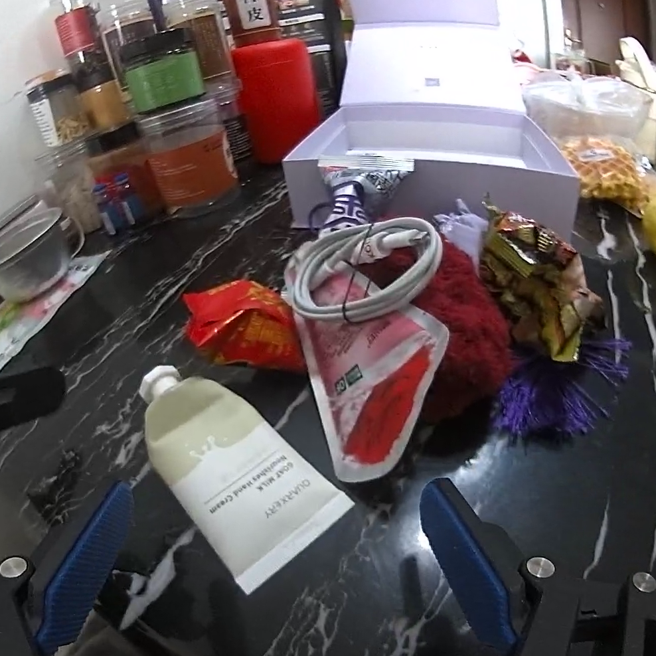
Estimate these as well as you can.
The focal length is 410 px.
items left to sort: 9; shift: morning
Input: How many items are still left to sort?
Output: There are 9 items left to sort.
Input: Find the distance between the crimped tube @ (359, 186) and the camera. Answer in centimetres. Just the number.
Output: 22.4
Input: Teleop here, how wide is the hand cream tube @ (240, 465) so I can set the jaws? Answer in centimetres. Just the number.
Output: 4.8
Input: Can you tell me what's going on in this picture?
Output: A gripper with two blue-padded jaws faces a pile of assorted items, including a tube, packets and a coiled cable, with an open box and jars behind them.
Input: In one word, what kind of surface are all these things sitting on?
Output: Countertop
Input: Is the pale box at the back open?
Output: Yes, its lid is up.
